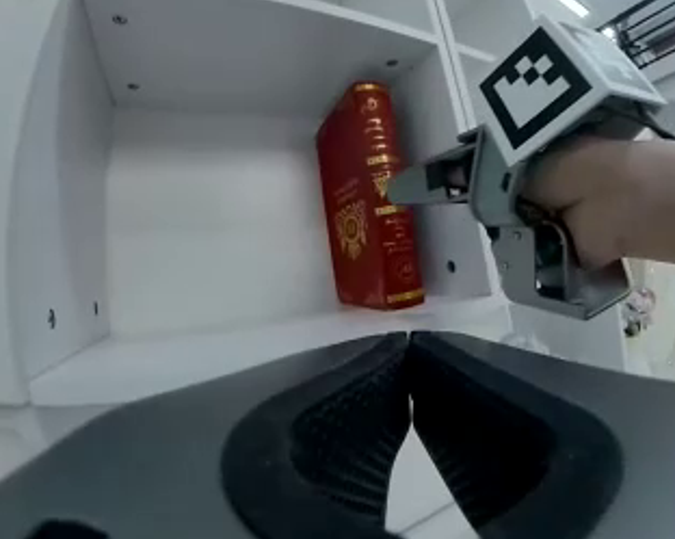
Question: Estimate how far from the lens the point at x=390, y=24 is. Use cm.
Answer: 29.0 centimeters.

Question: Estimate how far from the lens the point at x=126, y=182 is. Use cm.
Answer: 39.8 centimeters.

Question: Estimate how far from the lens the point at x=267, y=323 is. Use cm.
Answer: 46.4 centimeters.

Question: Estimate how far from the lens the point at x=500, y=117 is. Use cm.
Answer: 14.7 centimeters.

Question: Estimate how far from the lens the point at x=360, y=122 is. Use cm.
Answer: 35.8 centimeters.

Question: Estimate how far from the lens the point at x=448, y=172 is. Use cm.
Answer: 20.5 centimeters.

